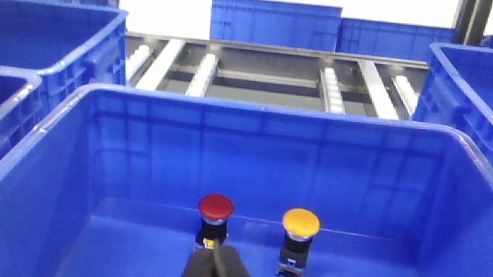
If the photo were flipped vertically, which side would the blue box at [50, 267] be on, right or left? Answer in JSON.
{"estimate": "left"}
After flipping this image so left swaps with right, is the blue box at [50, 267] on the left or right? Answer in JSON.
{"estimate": "right"}
